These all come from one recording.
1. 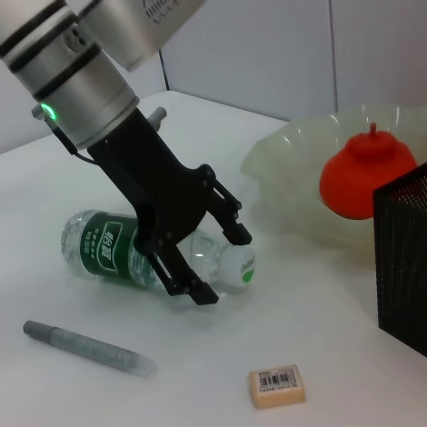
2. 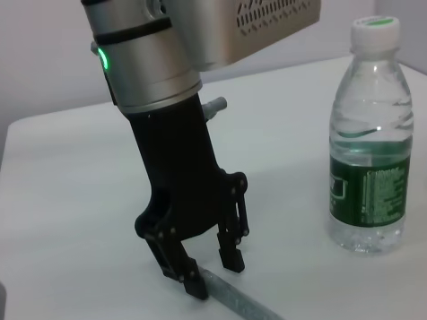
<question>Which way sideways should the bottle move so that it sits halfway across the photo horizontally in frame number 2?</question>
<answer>left</answer>
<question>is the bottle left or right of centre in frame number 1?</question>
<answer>left</answer>
